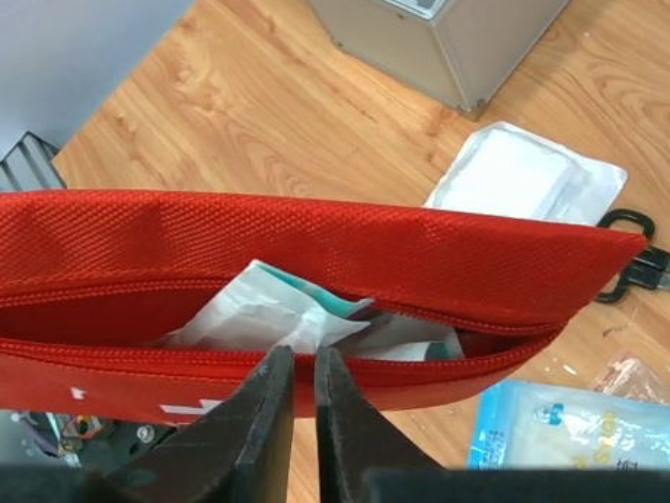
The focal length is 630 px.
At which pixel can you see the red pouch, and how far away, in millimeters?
(155, 244), 133 millimeters

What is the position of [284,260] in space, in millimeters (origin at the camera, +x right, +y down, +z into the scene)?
(-11, 2, 136)

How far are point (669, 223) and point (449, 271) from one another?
311mm

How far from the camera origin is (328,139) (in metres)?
0.523

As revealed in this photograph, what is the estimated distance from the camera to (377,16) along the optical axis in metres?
0.426

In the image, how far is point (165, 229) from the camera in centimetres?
13.1

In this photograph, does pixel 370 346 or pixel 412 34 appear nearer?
pixel 370 346

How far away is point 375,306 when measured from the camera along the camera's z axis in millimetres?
142

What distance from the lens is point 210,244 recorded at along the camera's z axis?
5.23 inches

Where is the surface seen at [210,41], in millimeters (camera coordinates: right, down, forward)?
(-123, -207, 628)

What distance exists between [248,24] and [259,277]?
1.741 ft

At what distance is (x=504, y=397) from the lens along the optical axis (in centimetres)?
38.7

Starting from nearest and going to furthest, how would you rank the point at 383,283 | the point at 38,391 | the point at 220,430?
the point at 220,430 < the point at 383,283 < the point at 38,391

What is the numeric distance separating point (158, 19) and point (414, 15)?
0.426 meters

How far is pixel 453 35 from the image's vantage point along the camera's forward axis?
1.290ft

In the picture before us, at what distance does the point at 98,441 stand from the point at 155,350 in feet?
1.374

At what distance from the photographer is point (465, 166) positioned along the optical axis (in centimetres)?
45.0

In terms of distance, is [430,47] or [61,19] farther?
[61,19]
